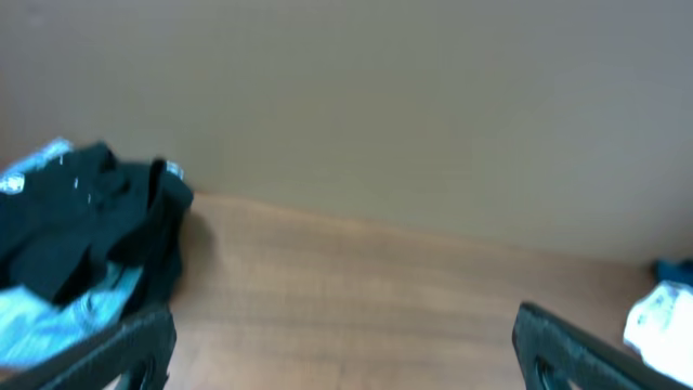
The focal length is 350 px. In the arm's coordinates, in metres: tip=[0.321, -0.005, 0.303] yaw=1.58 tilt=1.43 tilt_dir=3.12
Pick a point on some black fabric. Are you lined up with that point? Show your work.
Black fabric: pixel (97, 209)
Where the gripper would land if lowered straight down: below the picture
Offset right in the picture: about -0.244 m
Offset up in the picture: about 0.260 m
Picture right, in the arm's axes = (cos(yaw), sin(yaw)) = (cos(1.58), sin(1.58)) = (-0.009, 1.000)
Picture up, in the arm's axes = (-sin(yaw), cos(yaw)) = (-1.000, -0.009)
Move = offset right * picture right + offset up * picture up = -0.244 * (-0.009, 1.000) + 0.260 * (-1.000, -0.009) = (-0.258, -0.246) m
Goal = tip + move = (0.321, -0.005) + (-0.258, -0.246) = (0.063, -0.251) m
Distance to move = sqrt((-0.258)^2 + (-0.246)^2) = 0.356 m
Lined up (within 0.02 m)? 0.356 >= 0.02, so no
